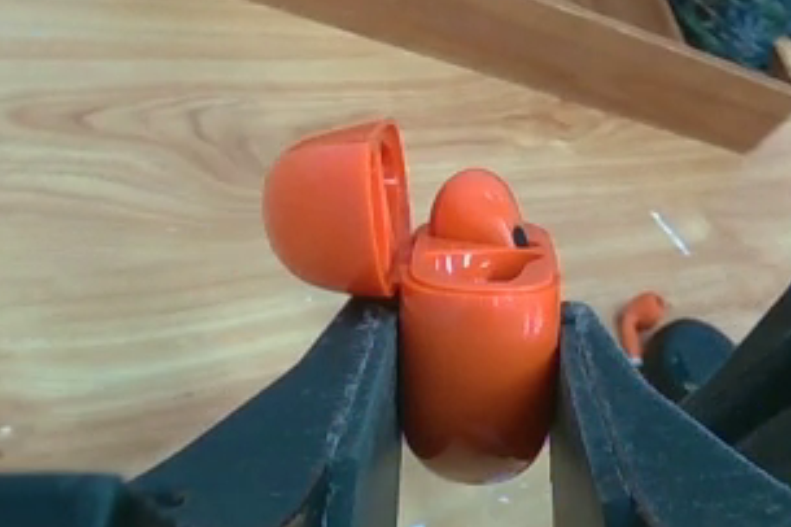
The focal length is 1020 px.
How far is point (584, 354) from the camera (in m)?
0.117
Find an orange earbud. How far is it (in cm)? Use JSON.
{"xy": [470, 279], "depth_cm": 12.2}
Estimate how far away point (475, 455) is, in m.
0.124
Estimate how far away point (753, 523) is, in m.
0.071
